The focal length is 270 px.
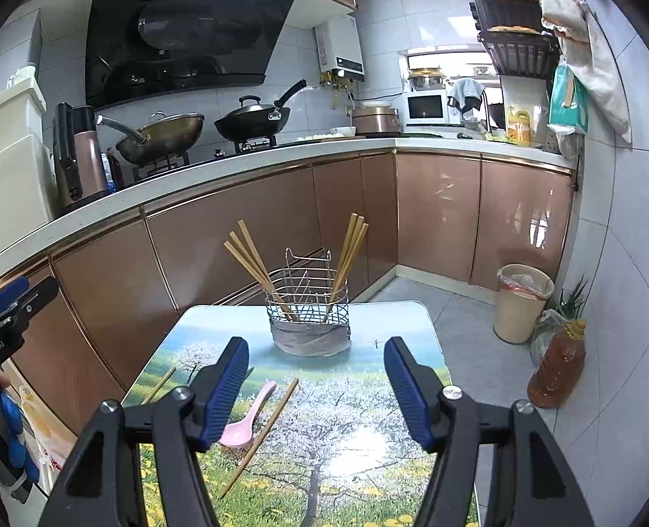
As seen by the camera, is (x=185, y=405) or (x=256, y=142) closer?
(x=185, y=405)

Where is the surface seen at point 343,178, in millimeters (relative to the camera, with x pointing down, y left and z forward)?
(-332, -77, 1001)

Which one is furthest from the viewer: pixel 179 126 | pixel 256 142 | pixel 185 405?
pixel 256 142

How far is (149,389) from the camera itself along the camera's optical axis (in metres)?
0.390

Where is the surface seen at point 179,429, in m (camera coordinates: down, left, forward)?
(0.047, 0.041, 0.056)

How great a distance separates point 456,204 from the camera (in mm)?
1142

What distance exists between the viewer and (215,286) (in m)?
0.702

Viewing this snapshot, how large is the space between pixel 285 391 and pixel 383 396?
16.0cm

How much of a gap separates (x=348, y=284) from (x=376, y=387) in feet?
2.677

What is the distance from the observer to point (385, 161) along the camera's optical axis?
1.197 m

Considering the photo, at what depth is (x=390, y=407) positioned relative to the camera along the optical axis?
1.149 ft

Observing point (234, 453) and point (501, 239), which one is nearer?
point (234, 453)

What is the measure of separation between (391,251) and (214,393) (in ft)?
4.673

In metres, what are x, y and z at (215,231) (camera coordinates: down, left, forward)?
(-0.087, 0.290, 0.664)

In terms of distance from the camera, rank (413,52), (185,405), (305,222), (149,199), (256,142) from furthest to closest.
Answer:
(413,52) → (256,142) → (305,222) → (149,199) → (185,405)

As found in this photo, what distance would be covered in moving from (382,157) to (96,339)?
1304 millimetres

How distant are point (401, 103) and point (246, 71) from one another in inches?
42.47

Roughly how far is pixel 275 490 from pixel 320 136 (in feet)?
4.475

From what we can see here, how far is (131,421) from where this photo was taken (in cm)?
5.7

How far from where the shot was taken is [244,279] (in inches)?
30.41

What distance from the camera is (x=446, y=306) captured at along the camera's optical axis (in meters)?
1.254

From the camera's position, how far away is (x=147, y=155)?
2.136ft

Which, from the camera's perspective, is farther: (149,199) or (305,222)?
(305,222)
